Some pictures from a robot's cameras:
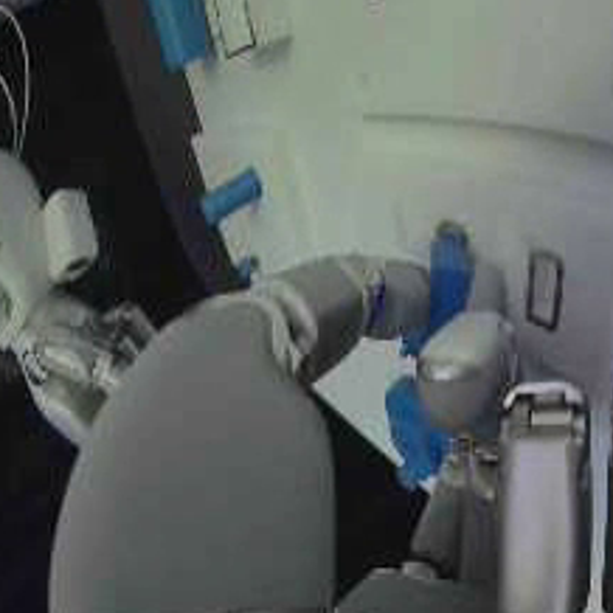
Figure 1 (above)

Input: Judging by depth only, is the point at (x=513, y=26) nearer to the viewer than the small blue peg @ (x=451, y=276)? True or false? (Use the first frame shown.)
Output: True.
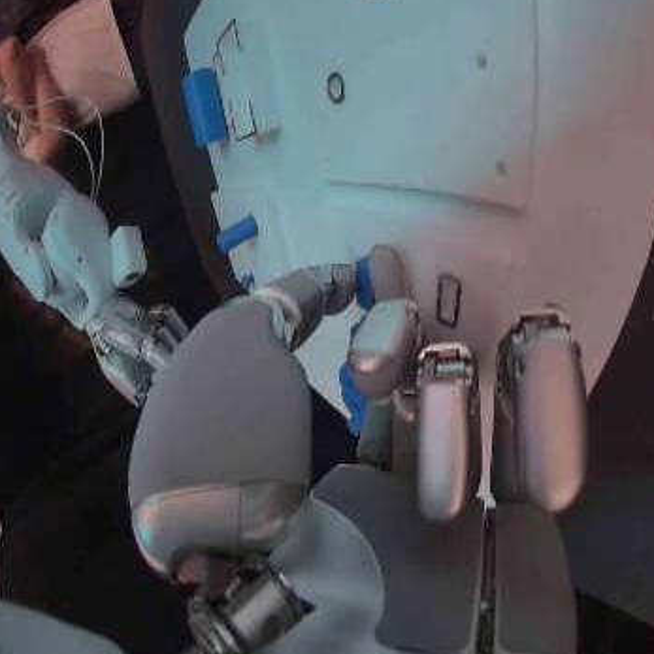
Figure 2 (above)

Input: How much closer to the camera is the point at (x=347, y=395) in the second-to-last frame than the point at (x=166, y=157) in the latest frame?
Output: 0.164 m.
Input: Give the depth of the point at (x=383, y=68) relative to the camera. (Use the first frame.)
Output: Around 0.121 m.
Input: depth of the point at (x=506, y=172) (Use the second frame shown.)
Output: Around 0.068 m.
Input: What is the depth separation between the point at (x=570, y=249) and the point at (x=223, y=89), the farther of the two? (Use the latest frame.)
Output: Around 0.110 m.
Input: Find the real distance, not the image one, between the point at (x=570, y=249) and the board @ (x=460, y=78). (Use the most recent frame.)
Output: Around 0.065 m.
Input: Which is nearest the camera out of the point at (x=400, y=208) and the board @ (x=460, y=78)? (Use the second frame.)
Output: The board @ (x=460, y=78).
